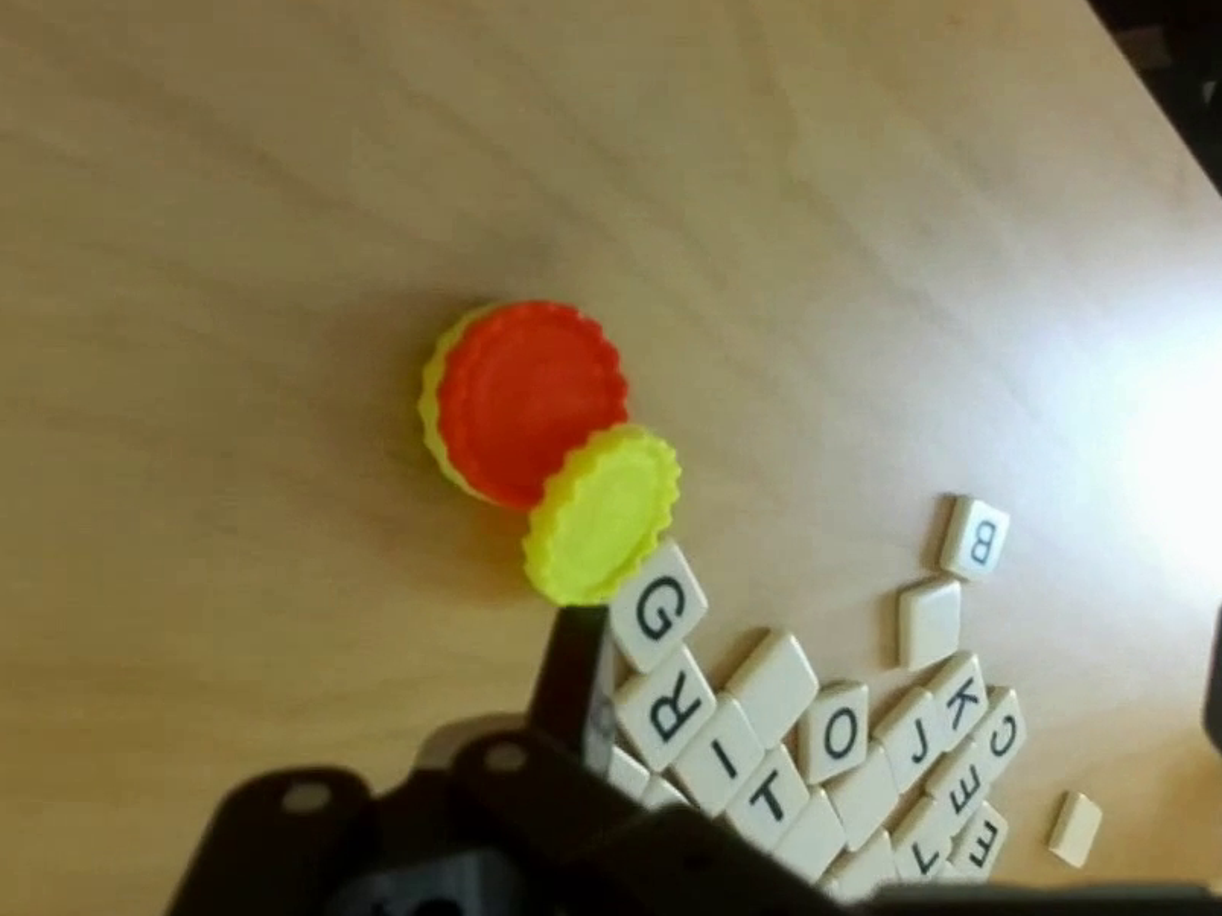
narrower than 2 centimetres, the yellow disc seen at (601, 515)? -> no
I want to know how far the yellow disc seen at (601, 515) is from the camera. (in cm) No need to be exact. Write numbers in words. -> seventeen centimetres
